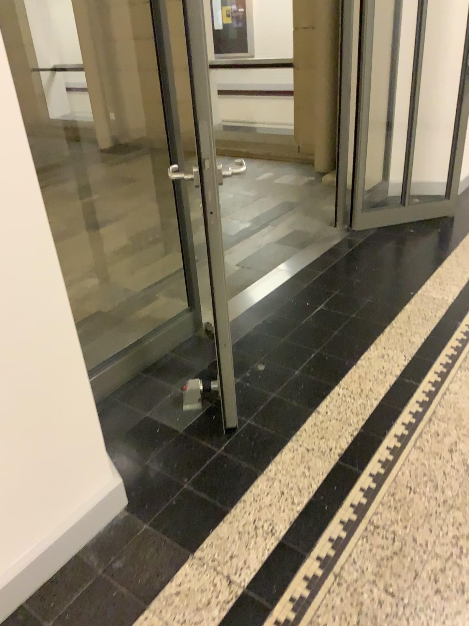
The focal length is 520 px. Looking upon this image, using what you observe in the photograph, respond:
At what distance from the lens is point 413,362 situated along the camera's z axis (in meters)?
2.47

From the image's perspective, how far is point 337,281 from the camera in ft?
10.7

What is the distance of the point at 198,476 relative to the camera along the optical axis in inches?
76.2

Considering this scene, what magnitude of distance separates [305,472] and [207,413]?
516 millimetres

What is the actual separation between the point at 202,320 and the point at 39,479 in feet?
4.58

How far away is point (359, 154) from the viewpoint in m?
3.62

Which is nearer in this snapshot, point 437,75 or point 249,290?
point 249,290

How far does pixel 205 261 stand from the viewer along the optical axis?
1746mm

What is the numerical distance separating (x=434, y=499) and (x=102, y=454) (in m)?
1.13

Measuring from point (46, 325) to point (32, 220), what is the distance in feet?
0.95

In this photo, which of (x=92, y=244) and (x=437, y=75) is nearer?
(x=92, y=244)

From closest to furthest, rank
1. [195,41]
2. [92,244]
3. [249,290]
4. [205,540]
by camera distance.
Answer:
[195,41], [205,540], [92,244], [249,290]

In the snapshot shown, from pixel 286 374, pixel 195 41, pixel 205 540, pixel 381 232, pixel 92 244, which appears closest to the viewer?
pixel 195 41

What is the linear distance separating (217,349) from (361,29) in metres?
2.38

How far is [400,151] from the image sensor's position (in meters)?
4.33

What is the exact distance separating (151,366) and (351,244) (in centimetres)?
186

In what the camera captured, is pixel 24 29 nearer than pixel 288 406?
Yes

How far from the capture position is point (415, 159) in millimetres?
4348

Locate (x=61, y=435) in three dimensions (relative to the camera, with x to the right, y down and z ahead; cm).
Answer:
(-51, 38, 154)

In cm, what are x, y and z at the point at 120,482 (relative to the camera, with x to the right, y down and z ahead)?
(-41, 63, 187)

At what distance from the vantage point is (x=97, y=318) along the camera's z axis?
119 inches

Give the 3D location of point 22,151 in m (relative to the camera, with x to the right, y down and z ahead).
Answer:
(-0.52, -0.38, 1.27)

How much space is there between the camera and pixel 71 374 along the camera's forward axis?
4.95 ft
